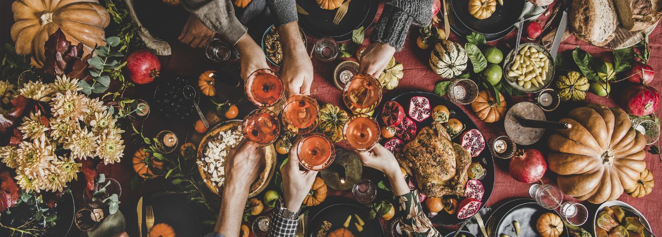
**Tell me if the black ceramic plate at column 469, row 125 would slide into a 76 centimeters opening without touching the sides.**
Yes

**I'd like to know the width of the decorative squash at column 596, row 154.**
24.2 centimeters

**Does the bread knife at column 559, row 35 measure less than 1 centimeter from side to side?**
No

**Let me check the distance from the bread knife at column 559, row 35 to the black ceramic plate at column 469, row 125.**
35.2 centimeters

**How far does the camera sit from the metal bowl at column 514, row 79?**
82.6 centimeters

**Before I do anything, I need to know how wide the metal bowl at column 514, row 79 is.**
13.2 centimeters

